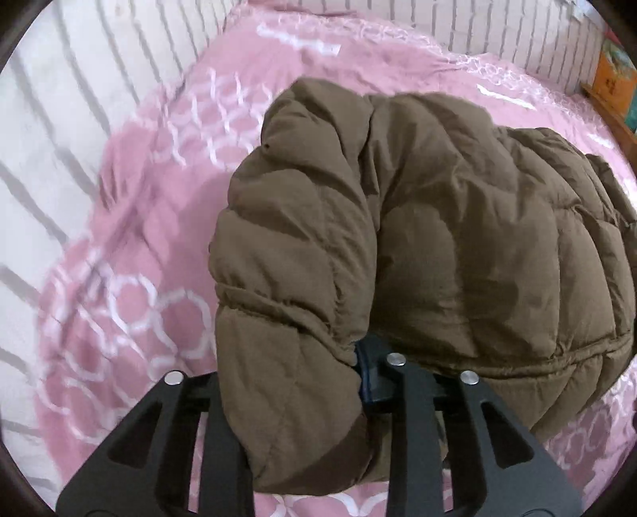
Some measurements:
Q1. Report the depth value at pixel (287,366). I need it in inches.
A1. Around 2.7 inches.

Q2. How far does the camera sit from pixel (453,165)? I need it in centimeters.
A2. Close to 12.1 centimeters.

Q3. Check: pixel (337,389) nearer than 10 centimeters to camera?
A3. yes

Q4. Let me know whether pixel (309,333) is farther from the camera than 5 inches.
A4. no

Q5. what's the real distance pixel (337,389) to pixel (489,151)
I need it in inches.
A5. Close to 6.7 inches.

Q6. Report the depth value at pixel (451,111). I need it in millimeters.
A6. Maybe 128 millimeters.

